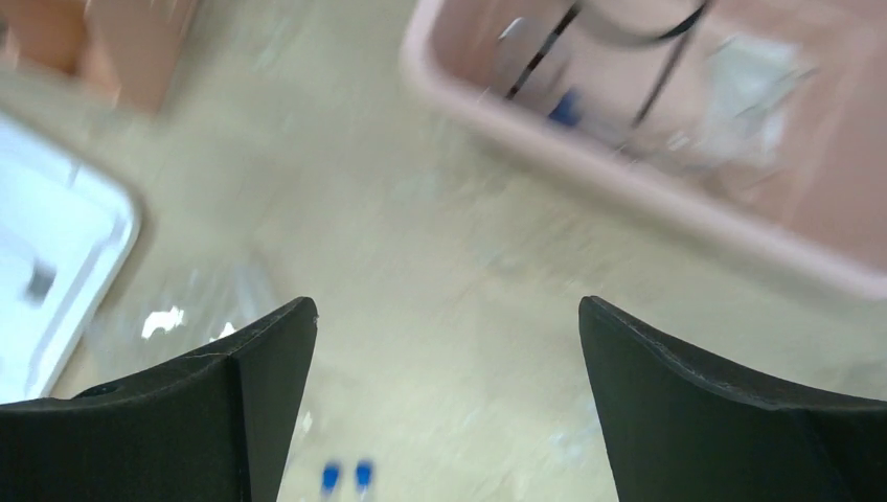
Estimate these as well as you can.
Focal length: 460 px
Prompt: Is the pink bin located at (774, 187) leftwards compared to the claw? Answer in JSON.
Response: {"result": false}

Prompt: Is the pink bin beyond where the jaws end up after a 400 millimeters advance along their pointing direction? Answer in JSON.
Response: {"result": false}

